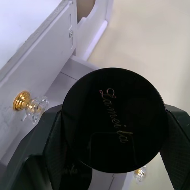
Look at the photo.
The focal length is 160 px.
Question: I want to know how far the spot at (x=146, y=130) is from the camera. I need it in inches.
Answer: 2.9 inches.

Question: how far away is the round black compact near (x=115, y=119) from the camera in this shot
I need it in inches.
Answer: 2.9 inches.

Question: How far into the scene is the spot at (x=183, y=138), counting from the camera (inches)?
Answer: 2.4 inches.

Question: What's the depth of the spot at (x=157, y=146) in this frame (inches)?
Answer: 2.9 inches.

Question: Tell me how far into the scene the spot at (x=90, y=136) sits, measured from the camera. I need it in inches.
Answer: 2.9 inches.

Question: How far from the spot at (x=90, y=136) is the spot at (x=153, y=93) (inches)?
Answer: 1.5 inches.

